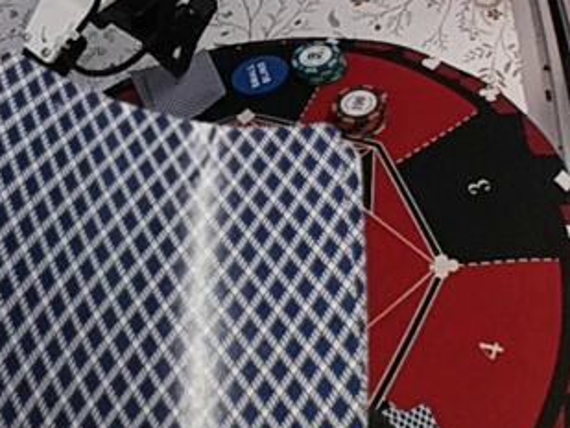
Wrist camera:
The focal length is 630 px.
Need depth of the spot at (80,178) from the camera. 8.5 cm.
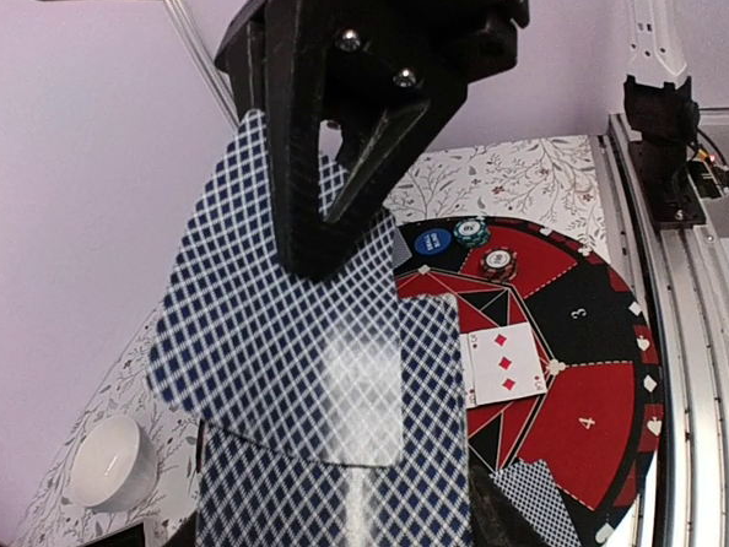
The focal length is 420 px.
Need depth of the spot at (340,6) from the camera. 9.2 cm.
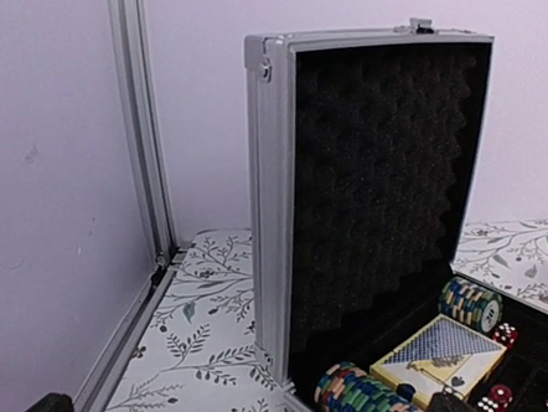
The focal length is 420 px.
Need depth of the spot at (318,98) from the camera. 19.3 cm.
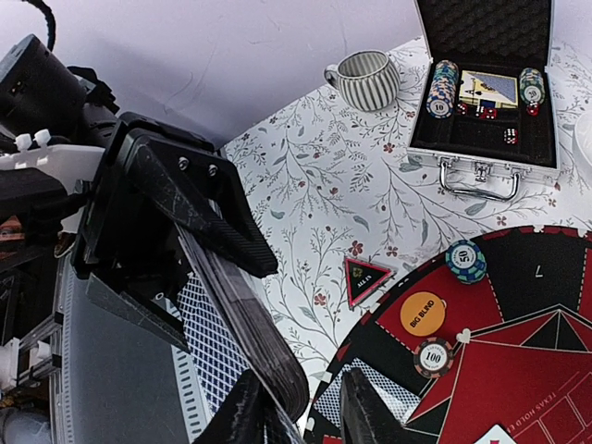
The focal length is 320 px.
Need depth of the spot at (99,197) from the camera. 13.7 cm.
